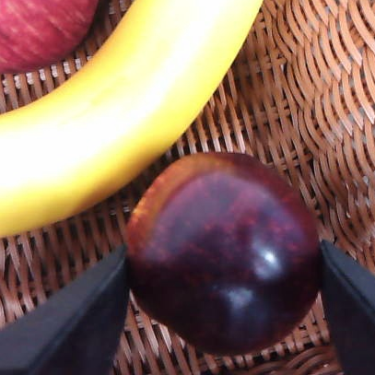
Compare the yellow banana at (108, 117) with the plum at (225, 251): which one is closer to the camera?
[A] the yellow banana
[B] the plum
=> [B]
Is the breadth of the plum at (225, 251) smaller than 0.1 m?
[A] No
[B] Yes
=> [B]
Can you tell how far the wicker basket at (366, 117) is from the camera?
[A] 0.149 m
[B] 0.076 m
=> [A]
